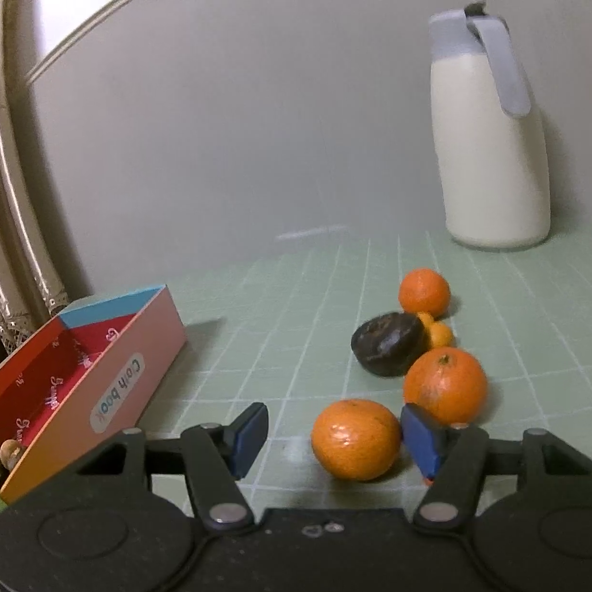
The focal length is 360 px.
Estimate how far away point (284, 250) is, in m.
0.544
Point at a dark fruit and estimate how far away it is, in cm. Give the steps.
Pixel: (387, 345)
Endpoints: (356, 357), (426, 333)
Apparent size = √((426 − 356)² + (357 − 333)²) = 74 px
Actual size ≈ 4.6 cm
Depth = focal length × actual size / apparent size = 360 × 4.6 / 74 = 22.4 cm
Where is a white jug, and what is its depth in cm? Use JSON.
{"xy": [486, 118], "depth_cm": 28.3}
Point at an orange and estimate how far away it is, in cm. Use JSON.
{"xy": [355, 434], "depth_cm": 14.5}
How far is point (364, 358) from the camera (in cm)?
22.0
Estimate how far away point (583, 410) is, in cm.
15.5
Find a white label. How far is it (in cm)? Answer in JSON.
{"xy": [104, 410], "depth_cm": 19.7}
